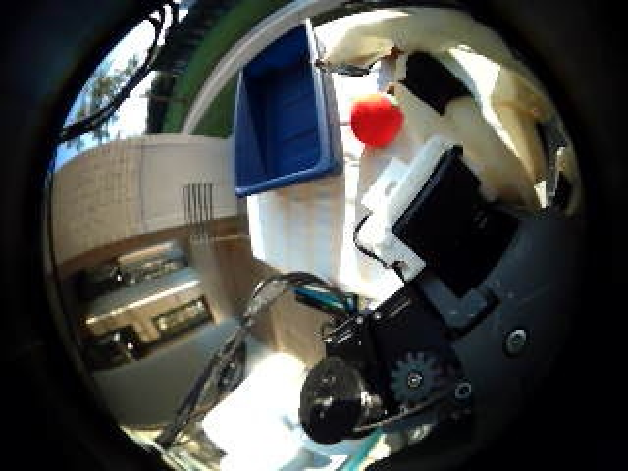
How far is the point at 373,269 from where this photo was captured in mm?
258

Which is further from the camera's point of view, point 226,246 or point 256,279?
point 226,246

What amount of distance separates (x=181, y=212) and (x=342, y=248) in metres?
1.394

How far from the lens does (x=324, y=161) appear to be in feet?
0.565

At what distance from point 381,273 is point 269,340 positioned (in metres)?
3.172

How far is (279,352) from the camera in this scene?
7.742ft

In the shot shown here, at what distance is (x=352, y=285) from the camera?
0.290m

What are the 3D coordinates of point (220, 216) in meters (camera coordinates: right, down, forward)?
(-0.891, -0.145, 1.322)

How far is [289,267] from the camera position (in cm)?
39.3

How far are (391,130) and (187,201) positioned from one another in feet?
4.694

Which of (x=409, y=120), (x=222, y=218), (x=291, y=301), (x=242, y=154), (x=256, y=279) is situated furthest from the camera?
(x=256, y=279)

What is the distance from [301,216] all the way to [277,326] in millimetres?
2430

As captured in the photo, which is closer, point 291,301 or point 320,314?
point 320,314

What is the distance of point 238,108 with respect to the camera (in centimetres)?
27.4

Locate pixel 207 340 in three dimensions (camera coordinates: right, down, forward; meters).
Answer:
(-2.549, 2.660, 2.595)

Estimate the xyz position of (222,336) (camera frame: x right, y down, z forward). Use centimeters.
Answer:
(-218.1, 258.1, 281.3)

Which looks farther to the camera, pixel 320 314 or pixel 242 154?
pixel 320 314

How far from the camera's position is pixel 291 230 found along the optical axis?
0.361 m

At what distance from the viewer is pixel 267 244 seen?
429 millimetres

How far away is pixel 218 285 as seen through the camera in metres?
3.123

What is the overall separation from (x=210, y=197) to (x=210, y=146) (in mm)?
569

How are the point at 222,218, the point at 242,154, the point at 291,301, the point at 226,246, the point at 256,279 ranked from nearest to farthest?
the point at 242,154 < the point at 222,218 < the point at 291,301 < the point at 256,279 < the point at 226,246

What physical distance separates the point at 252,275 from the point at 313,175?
2.362m
